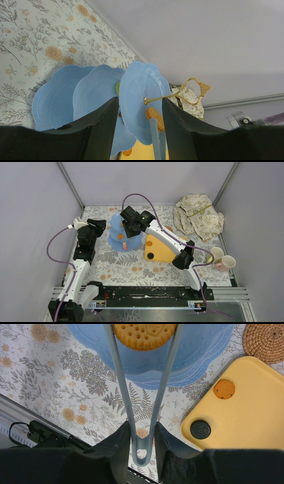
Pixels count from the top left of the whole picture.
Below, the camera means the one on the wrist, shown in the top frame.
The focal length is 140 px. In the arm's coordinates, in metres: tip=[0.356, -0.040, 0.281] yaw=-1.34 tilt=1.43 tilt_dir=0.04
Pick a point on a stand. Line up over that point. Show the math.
Stand: at (97, 90)
Spot straight below the gripper: (42, 125)
Offset right in the picture ≈ 0.055 m
Offset up in the picture ≈ 0.071 m
Picture right, in the arm's axes = (cos(yaw), sin(yaw)) = (cos(-1.34), sin(-1.34)) = (0.229, -0.973)
Picture up, in the arm's axes = (-sin(yaw), cos(yaw)) = (0.973, 0.229)
Move = offset right * picture right + offset up * picture up = 0.055 * (0.229, -0.973) + 0.071 * (0.973, 0.229) = (0.082, -0.037) m
Target = tip + move = (0.356, -0.040) + (0.082, -0.037) = (0.438, -0.077) m
Distance to move = sqrt(0.082^2 + (-0.037)^2) = 0.090 m
Lined up before moving (within 0.02 m)? 0.090 >= 0.02, so no
